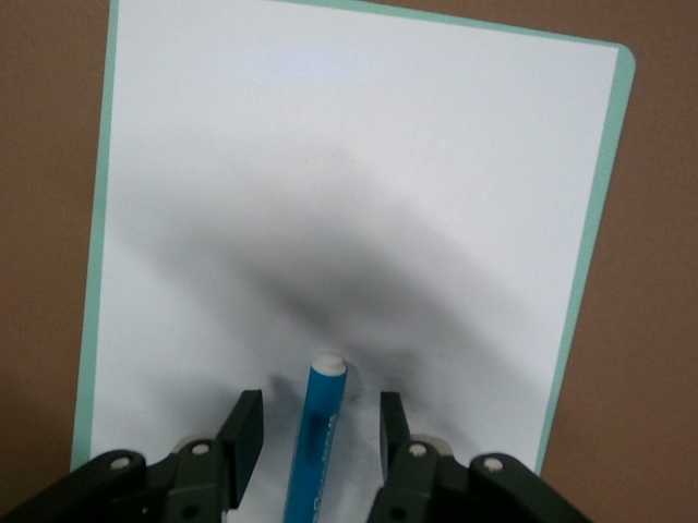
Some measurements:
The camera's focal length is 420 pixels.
Prompt: Estimate the distance from the camera to the spot at (519, 280). (in cm) Number only.
Response: 18.7

Prompt: Estimate the distance from the camera to the blue marker @ (321, 391). (in cm) Number only.
Response: 18.0

Prompt: Estimate the distance from the camera to the white clipboard @ (360, 162). (in cm) Number only.
Response: 18.2

